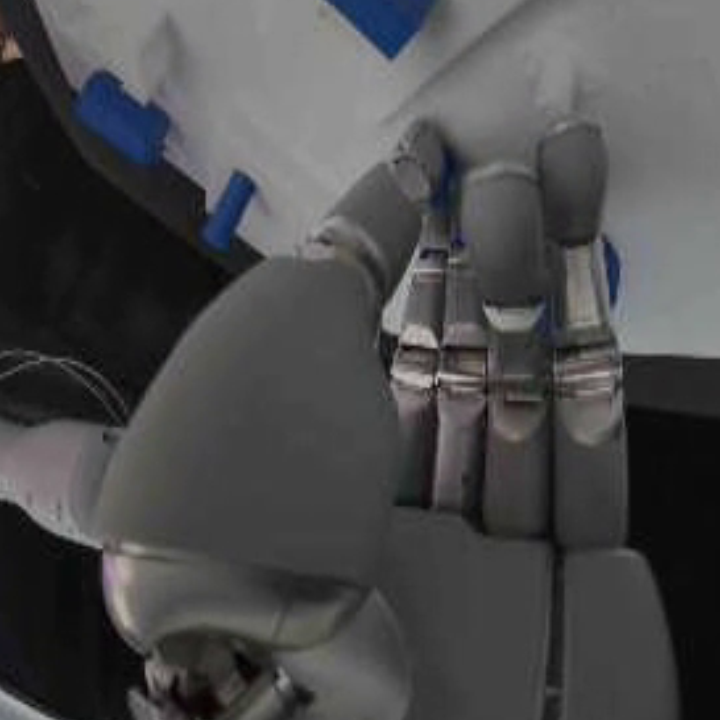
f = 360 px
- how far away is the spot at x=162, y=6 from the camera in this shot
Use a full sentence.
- The range from the camera to the spot at x=162, y=6 is 4.2 in.
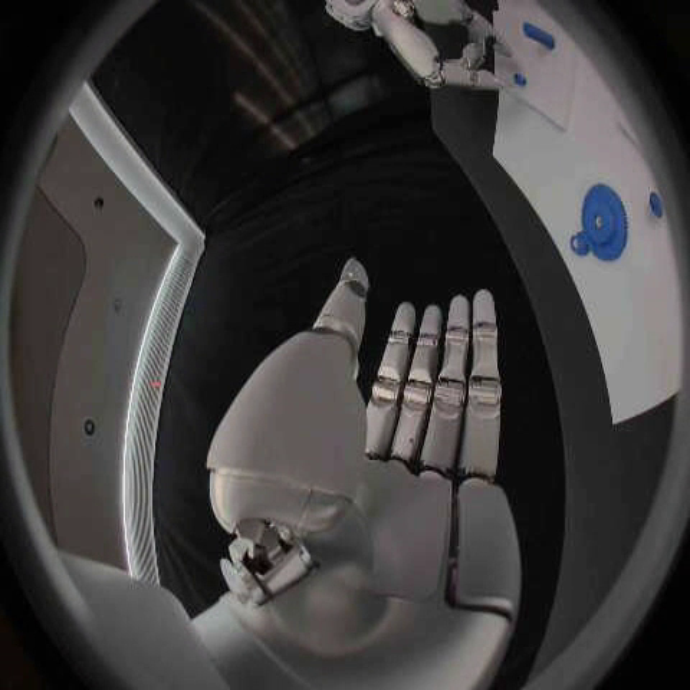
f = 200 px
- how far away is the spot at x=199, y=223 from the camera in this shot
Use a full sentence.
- The range from the camera to the spot at x=199, y=223 is 52.5 in.
